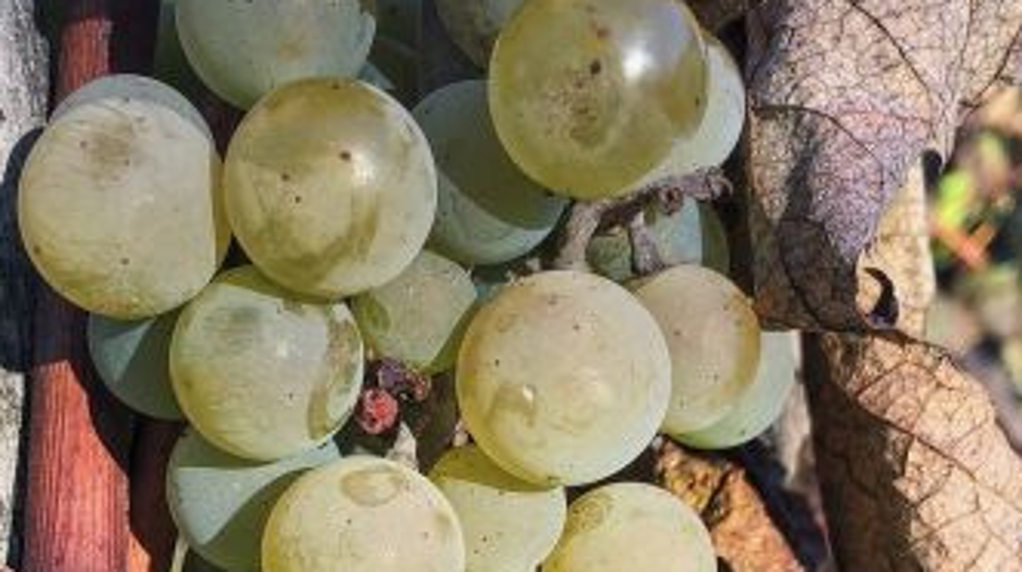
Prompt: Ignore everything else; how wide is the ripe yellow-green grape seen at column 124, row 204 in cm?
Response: 1.8cm

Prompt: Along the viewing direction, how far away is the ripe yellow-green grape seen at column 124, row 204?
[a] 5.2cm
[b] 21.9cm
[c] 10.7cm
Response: [b]

